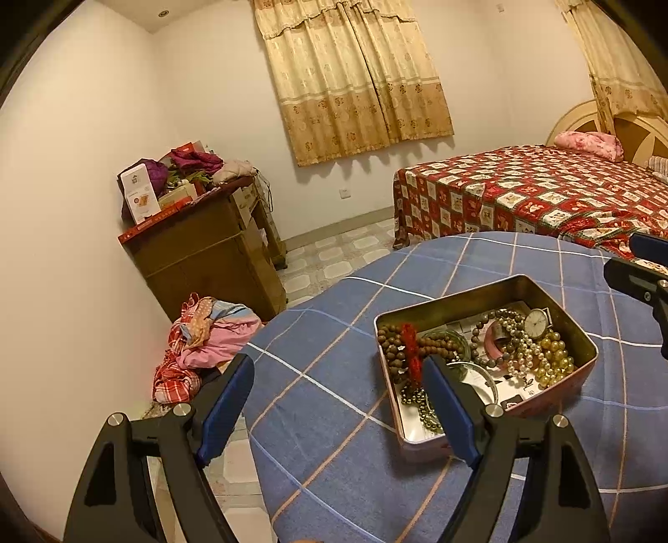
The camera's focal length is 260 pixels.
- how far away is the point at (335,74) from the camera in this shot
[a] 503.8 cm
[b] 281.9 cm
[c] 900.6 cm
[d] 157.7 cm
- d
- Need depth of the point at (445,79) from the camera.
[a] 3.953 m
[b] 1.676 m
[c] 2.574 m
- b
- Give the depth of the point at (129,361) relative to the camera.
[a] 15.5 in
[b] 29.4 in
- b
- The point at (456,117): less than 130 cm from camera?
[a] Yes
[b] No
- b
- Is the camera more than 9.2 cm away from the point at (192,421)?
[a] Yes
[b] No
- b
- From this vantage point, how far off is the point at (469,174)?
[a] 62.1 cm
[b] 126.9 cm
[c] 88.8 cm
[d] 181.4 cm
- c
